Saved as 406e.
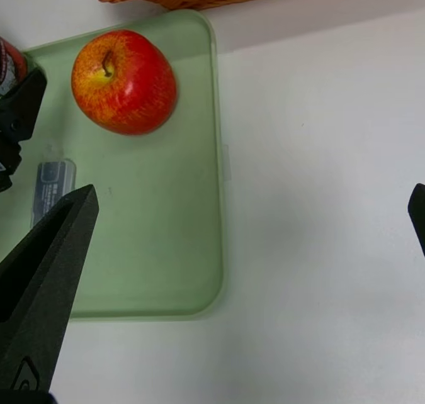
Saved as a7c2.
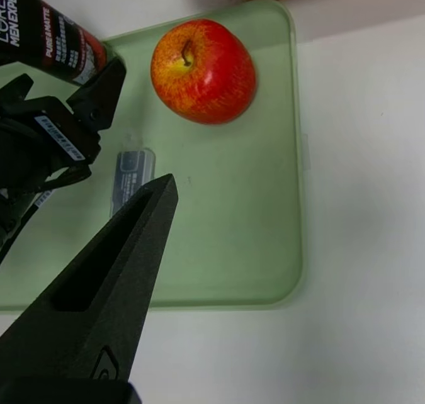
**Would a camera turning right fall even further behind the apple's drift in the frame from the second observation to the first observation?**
yes

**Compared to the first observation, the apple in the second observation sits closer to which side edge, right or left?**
right

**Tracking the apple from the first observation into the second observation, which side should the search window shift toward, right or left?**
right

